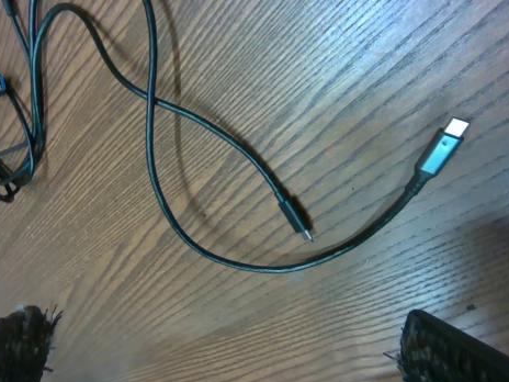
**Based on the image, should the gripper go left or right to retreat from the silver-tipped plug at pixel 445,138?**
Left

**Judging by the picture, is the gripper right of the small plug at pixel 300,226 or left of it?**
Left

**I need the image direction: is the small plug at pixel 300,226 up or down from the silver-tipped plug at pixel 445,138 in this shot?**
Down

